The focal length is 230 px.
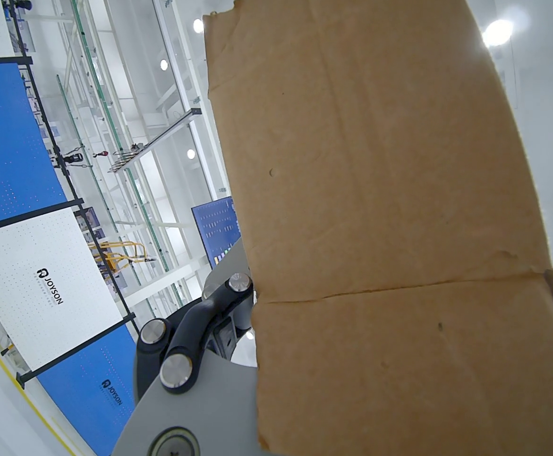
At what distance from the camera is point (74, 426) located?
2.090 m

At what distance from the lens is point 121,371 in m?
2.425

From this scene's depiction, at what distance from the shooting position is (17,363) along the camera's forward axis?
182.2cm

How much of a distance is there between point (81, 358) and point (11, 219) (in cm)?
152.8

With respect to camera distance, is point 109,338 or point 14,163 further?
point 109,338

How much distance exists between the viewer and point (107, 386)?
232.0 cm

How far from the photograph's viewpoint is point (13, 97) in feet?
5.560

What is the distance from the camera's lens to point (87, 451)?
84.92 inches

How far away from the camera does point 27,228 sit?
1867 mm

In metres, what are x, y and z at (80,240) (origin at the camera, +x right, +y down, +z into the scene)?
(-2.042, 0.143, 2.174)

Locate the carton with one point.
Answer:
(381, 187)

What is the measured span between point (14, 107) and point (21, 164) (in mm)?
520

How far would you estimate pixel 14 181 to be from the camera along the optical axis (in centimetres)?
177.5

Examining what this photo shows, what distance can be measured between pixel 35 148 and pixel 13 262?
1067 mm

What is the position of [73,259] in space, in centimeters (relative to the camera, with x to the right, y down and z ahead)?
(-207.2, 33.0, 213.0)

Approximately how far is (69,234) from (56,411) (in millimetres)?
1769
